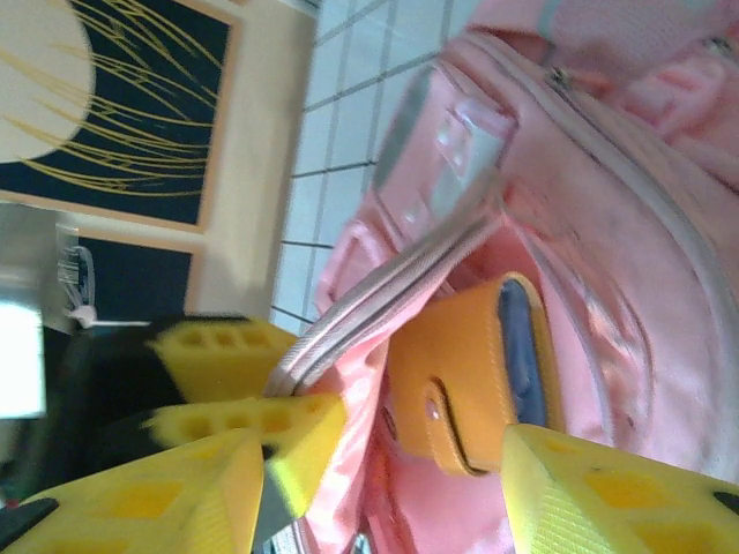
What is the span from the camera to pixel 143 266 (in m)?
0.666

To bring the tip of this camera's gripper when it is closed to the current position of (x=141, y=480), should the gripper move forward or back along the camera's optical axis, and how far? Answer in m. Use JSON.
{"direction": "back", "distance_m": 0.022}

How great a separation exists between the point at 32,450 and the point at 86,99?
613mm

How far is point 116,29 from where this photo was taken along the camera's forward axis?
60.9 cm

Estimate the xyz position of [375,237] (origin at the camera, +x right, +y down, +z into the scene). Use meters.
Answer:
(0.005, -0.036, 0.372)

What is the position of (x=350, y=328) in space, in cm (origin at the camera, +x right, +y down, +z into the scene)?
(-0.6, 1.4, 13.5)

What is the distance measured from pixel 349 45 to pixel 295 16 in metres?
0.209

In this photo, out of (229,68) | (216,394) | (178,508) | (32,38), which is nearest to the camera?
(178,508)

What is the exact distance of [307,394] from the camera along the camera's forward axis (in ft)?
0.511

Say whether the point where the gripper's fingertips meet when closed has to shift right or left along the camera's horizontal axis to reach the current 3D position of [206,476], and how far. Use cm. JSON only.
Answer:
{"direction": "left", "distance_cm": 2.7}

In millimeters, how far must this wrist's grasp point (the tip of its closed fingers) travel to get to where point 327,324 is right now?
50

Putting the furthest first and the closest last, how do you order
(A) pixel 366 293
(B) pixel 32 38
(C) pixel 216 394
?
(B) pixel 32 38, (C) pixel 216 394, (A) pixel 366 293

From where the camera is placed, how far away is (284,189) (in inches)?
29.24

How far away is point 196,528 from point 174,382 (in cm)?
11.0

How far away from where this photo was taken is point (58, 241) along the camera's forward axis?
0.405ft

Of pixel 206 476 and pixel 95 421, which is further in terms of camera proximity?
pixel 95 421

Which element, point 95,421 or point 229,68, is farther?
point 229,68

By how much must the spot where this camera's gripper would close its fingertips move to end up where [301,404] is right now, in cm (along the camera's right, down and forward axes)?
(-2.4, 0.7, 5.9)

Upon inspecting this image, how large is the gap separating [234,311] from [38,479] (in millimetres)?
620

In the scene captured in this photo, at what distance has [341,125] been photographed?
0.587 metres

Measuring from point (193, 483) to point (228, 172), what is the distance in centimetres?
70.1

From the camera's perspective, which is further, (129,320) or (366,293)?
(129,320)

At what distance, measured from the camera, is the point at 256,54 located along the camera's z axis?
2.336 feet

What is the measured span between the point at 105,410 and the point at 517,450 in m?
0.141

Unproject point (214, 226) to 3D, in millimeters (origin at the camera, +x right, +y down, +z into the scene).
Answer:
(-242, -86, 711)

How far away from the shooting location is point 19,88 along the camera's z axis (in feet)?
1.846

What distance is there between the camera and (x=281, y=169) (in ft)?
2.461
